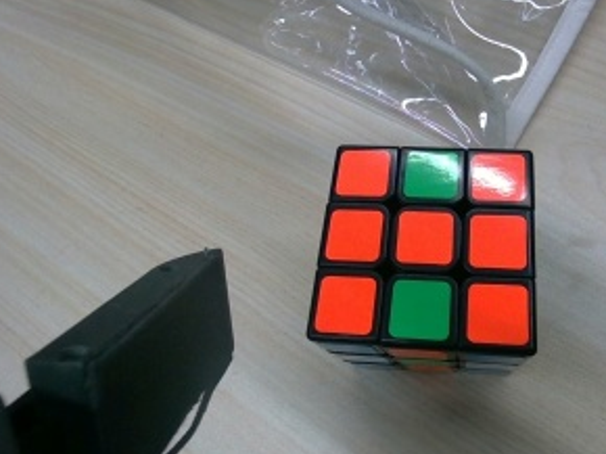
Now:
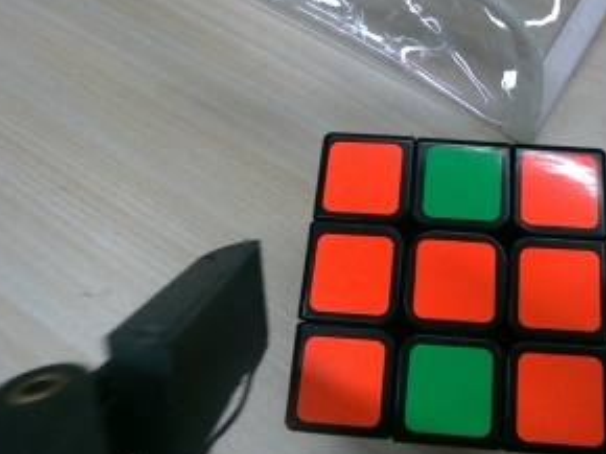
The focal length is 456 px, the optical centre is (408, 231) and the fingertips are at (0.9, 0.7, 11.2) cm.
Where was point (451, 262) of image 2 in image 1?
[422, 226]
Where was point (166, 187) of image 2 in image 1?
[217, 206]
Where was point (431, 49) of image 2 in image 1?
[425, 100]
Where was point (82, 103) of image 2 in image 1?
[157, 146]
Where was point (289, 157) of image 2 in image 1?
[313, 182]
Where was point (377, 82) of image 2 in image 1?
[383, 125]
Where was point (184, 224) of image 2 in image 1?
[230, 234]
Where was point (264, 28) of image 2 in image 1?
[296, 88]
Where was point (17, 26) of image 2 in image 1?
[113, 93]
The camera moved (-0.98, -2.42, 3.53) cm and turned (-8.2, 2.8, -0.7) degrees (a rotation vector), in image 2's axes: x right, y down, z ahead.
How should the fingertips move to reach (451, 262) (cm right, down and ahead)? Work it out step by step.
In image 1: (422, 226)
Lens distortion: small
With the camera's turn undone = (422, 226) rotated by (8.2, -2.8, 0.7) degrees = (400, 160)
Parallax in y = 160 - 262 = -102 px
Pixels from centre = 160 - 231 = -71 px
Depth = (focal length * move down - pixels from centre * move ahead) / parallax = (456 * (-2.42) - (-71) * 3.53) / (-102) = (-1103.52 - (-250.63)) / (-102) = -852.89 / (-102) = 8.4 cm
Right of the camera = (x - centre x) * depth / focal length = (451 - 408) * 8.4 / 456 = 0.8 cm
Down from the camera = (y - centre y) * depth / focal length = (262 - 231) * 8.4 / 456 = 0.6 cm
Offset = (right, down, depth) - fingertips = (0.8, 0.6, 8.4) - (0.9, 0.7, 11.2) = (-0.1, -0.1, -2.8) cm
If I closed now, would that point be between the fingertips? maybe
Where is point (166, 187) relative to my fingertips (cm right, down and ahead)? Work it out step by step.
In image 1: (217, 206)
Lens distortion: small
With the camera's turn undone = (217, 206) rotated by (8.2, -2.8, 0.7) degrees = (187, 136)
Parallax in y = 136 - 187 = -51 px
Pixels from centre = 136 - 231 = -95 px
Depth = (focal length * move down - pixels from centre * move ahead) / parallax = (456 * (-2.42) - (-95) * 3.53) / (-51) = (-1103.52 - (-335.35)) / (-51) = -768.17 / (-51) = 15.1 cm
Right of the camera = (x - centre x) * depth / focal length = (166 - 408) * 15.1 / 456 = -8.0 cm
Down from the camera = (y - centre y) * depth / focal length = (187 - 231) * 15.1 / 456 = -1.5 cm
Offset = (right, down, depth) - fingertips = (-8.0, -1.5, 15.1) - (0.9, 0.7, 11.2) = (-8.9, -2.2, 3.9) cm
If I closed now, would that point be between the fingertips? no
